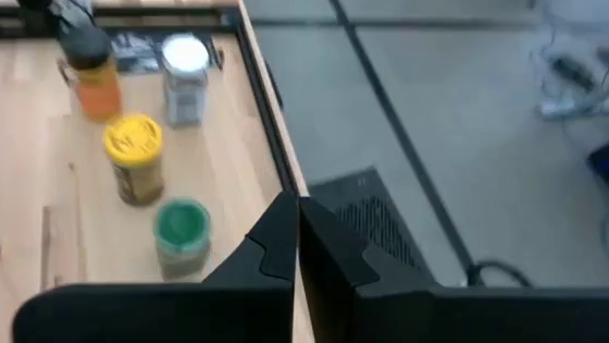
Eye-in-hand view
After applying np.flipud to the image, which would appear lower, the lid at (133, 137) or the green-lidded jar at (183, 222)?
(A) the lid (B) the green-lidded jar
(A) the lid

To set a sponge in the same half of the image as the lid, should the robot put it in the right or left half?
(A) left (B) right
(A) left

